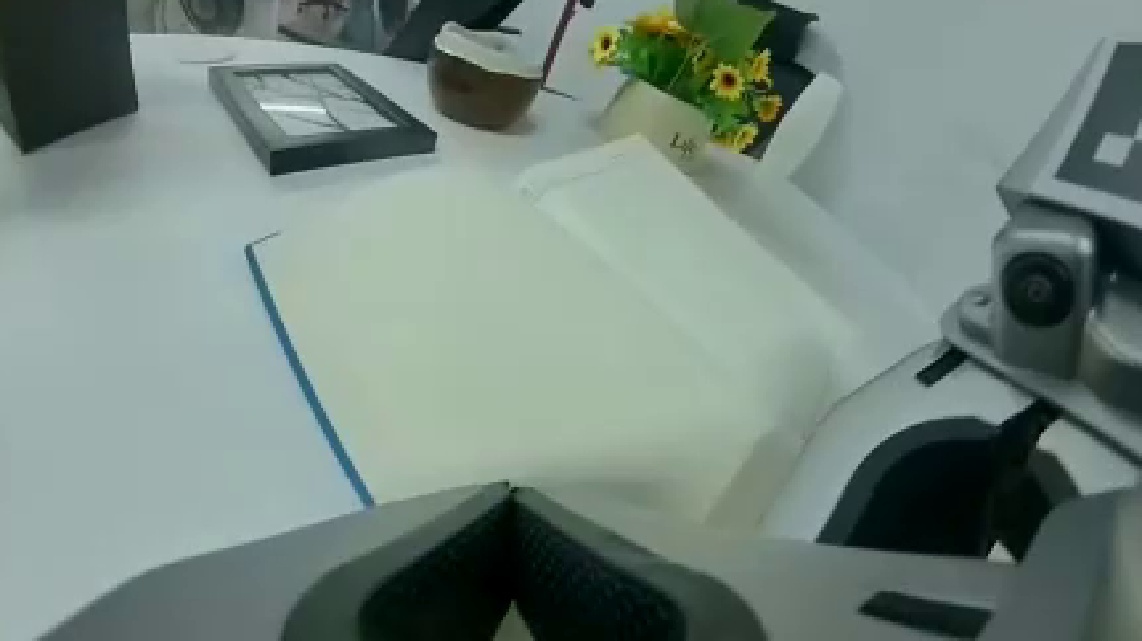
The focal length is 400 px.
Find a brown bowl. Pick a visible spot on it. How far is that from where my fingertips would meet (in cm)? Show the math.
Where the fingertips would meet: pixel (543, 459), depth ≈ 11.0 cm
Brown bowl: pixel (475, 94), depth ≈ 29.6 cm
Ahead = object depth − fingertip depth = 29.6 − 11.0 = 18.6 cm
Right of the fingertips ≈ -4.0 cm
Down from the fingertips ≈ -19.7 cm
Distance = √(ahead² + right² + down²) = √(18.6² + (-4.0)² + (-19.7)²) = 27.4 cm
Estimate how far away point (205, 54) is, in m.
0.282
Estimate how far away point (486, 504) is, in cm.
9.6
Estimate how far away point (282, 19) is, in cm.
285.5
